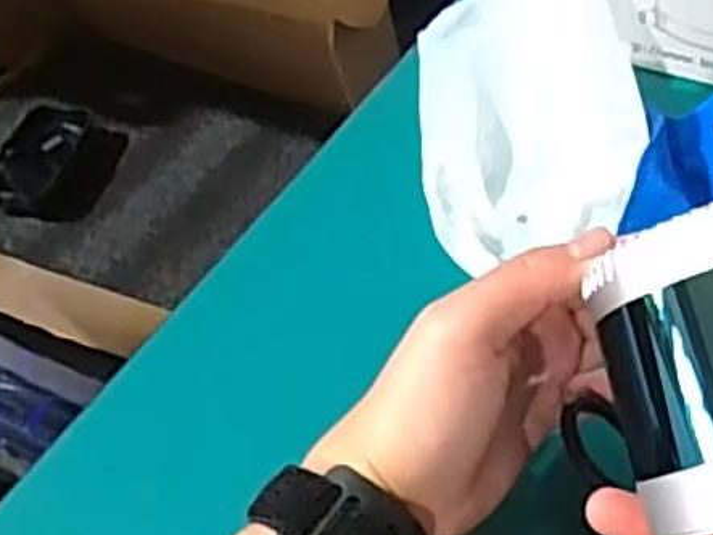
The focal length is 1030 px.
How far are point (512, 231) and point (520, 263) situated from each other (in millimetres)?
145

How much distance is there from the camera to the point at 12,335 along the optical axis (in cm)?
91.9

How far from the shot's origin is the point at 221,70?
3.261ft

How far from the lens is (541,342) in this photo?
0.344m

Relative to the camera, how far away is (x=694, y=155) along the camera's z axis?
488 millimetres

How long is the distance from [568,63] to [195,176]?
1.551 feet

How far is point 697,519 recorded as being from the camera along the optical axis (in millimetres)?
264

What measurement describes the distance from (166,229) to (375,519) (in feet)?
1.906

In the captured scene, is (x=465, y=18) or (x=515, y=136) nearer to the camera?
(x=515, y=136)

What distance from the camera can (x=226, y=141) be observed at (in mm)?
921

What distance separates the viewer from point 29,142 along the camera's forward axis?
35.26 inches

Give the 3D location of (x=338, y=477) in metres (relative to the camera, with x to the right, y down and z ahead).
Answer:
(-0.004, 0.063, 0.312)

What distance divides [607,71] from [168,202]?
0.483 m

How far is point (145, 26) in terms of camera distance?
97.9 centimetres

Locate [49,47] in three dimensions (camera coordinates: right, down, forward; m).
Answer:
(-0.271, -0.199, 1.004)

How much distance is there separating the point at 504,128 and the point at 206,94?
2.044 ft

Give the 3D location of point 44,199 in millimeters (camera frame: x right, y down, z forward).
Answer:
(-240, -54, 875)

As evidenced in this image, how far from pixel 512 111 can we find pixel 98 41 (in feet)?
2.039

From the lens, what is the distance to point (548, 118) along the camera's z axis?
1.574ft
